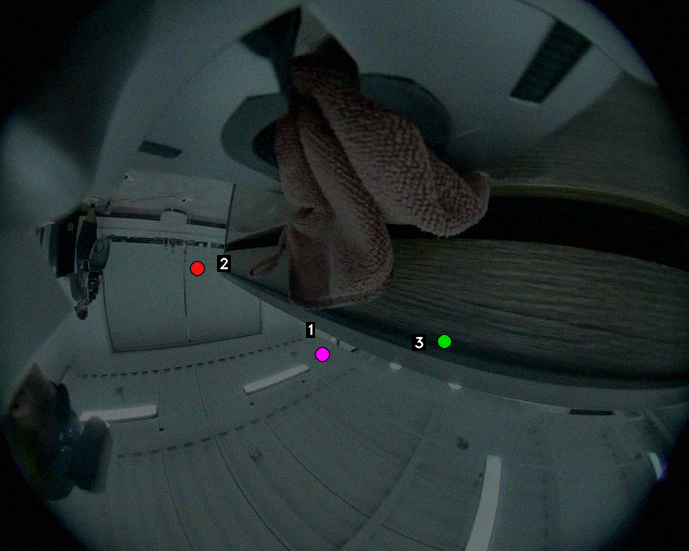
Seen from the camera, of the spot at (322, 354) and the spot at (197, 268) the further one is the spot at (322, 354).
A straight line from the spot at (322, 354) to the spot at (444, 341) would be 4.30 m long.
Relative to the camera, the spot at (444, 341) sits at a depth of 0.07 m.
